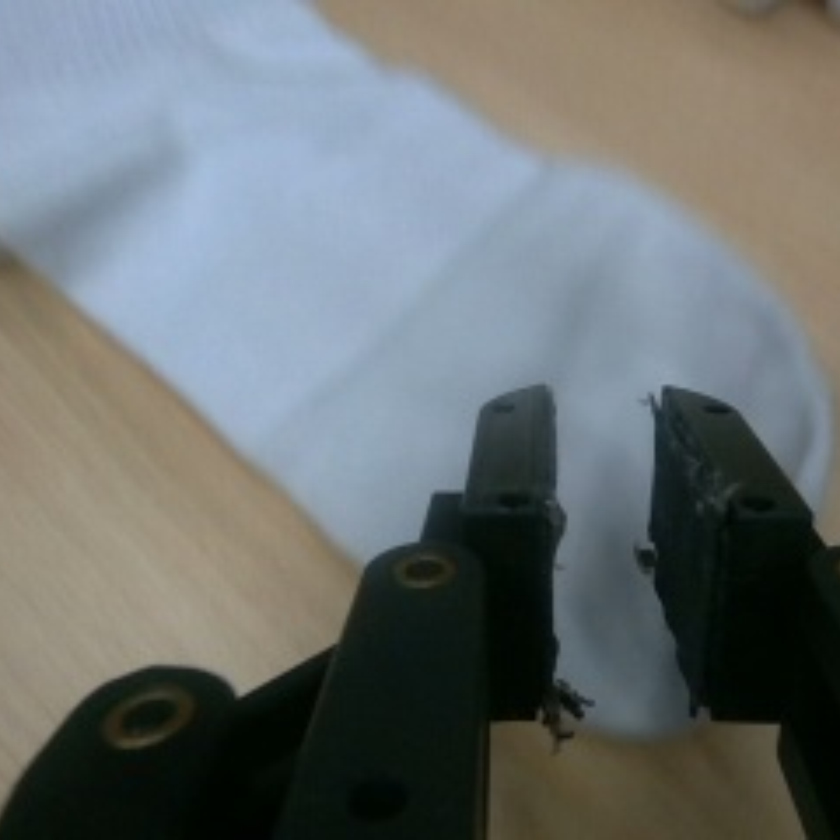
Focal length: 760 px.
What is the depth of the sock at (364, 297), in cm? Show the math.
True size ~ 8.1 cm
Edges: (253, 456), (485, 127)
Size in the image = sqrt((485 - 253)**2 + (456 - 127)**2) = 403 px
Distance = focal length * true size / size in the image = 760 * 8.1 / 403 = 15.3 cm
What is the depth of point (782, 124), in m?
0.159
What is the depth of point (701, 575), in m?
0.080
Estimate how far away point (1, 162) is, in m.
0.156
